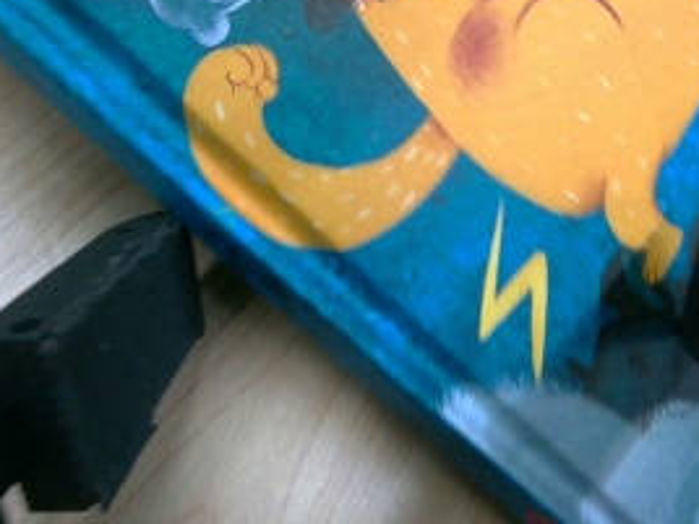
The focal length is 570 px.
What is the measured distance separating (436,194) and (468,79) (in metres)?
0.02

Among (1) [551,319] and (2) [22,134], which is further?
(2) [22,134]

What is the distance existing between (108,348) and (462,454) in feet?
0.19

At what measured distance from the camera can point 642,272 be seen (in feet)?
0.28

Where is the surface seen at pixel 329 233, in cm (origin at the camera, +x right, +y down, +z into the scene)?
(-0.3, -0.4, 8.8)

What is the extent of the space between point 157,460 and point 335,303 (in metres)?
0.04

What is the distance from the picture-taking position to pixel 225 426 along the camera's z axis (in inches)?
3.83

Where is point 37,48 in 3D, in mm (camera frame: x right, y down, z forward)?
(-45, -31, 85)

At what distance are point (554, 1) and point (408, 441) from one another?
0.260ft

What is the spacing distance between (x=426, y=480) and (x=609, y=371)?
0.127ft

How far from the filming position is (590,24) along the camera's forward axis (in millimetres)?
84

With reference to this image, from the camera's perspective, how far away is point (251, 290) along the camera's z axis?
108 millimetres

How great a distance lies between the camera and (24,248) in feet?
0.33

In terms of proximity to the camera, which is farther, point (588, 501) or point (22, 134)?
point (22, 134)

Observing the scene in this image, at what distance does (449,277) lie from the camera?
3.27 inches

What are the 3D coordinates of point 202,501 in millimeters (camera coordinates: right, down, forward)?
(-23, 38, 92)

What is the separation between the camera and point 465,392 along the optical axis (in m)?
0.08

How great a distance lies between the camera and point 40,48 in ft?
0.28

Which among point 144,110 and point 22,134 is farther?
point 22,134

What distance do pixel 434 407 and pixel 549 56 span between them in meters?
0.06

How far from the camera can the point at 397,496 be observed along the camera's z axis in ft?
0.33
